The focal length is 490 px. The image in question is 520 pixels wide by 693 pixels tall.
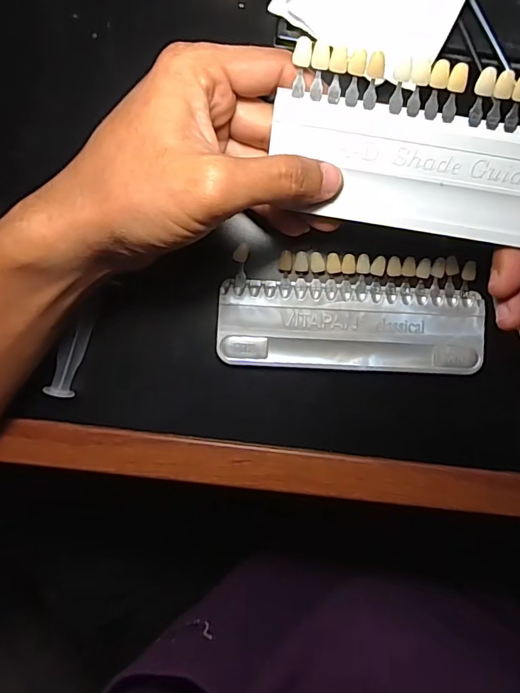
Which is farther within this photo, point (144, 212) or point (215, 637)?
point (215, 637)

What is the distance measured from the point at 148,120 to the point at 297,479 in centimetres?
20.2

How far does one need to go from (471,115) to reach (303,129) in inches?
2.97

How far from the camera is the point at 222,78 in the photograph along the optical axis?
200 millimetres

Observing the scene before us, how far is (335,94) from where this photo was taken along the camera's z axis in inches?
8.08

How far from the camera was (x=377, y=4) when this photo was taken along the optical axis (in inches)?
9.54

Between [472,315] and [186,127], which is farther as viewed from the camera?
[472,315]

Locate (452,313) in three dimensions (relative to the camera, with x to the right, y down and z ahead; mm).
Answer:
(109, -19, 269)

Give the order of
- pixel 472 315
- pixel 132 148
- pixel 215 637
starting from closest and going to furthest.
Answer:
pixel 132 148
pixel 472 315
pixel 215 637

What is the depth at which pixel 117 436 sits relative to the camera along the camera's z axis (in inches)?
11.53

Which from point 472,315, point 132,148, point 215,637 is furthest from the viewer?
point 215,637

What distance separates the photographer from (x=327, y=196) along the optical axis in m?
0.215

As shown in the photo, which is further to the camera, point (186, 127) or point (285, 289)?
point (285, 289)

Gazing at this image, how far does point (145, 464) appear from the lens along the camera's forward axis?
0.291 m

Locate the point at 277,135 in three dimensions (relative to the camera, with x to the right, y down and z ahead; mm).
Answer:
(8, -97, 215)

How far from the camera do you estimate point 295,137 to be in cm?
21.4

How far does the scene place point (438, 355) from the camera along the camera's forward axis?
0.897 ft

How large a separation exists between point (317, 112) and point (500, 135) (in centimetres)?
8.3

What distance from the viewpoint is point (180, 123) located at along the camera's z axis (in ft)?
0.635

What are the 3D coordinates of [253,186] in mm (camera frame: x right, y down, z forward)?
(-3, -63, 190)

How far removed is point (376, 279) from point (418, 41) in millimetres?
133

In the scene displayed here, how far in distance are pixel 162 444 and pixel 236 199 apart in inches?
6.23

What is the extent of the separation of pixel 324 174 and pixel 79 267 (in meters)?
0.113
